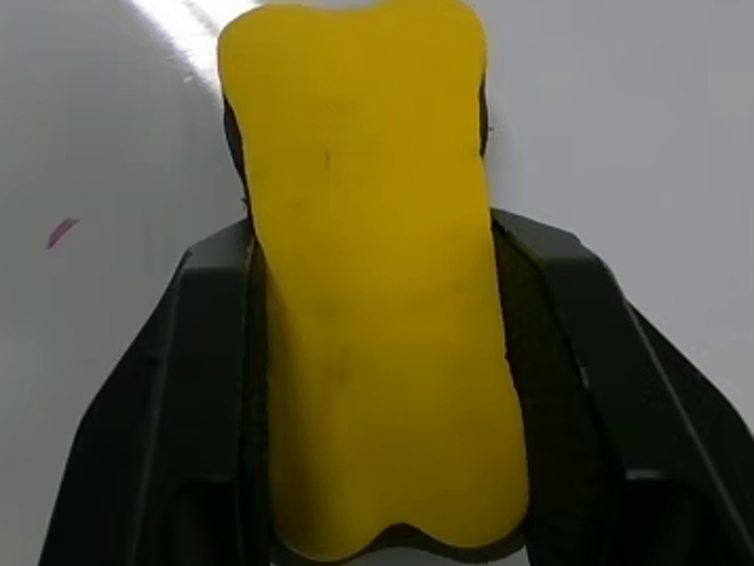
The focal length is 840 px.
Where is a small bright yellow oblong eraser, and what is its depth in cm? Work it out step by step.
Location: (355, 104)
Edge pixels: (348, 12), (398, 522)
Size in the image = sqrt((398 - 348)**2 + (522 - 12)**2) = 512 px
True size ~ 5.8 cm
Distance = focal length * true size / size in the image = 840 * 5.8 / 512 = 9.5 cm
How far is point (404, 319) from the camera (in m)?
0.086
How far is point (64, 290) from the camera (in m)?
0.124
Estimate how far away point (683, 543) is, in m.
0.063
